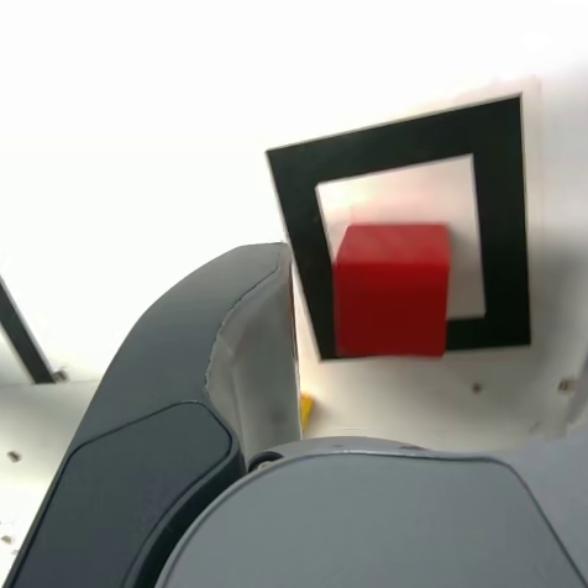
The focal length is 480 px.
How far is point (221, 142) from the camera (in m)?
0.20
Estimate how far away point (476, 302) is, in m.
0.21
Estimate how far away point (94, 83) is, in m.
0.20
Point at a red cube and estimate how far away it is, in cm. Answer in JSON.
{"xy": [390, 267], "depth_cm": 16.8}
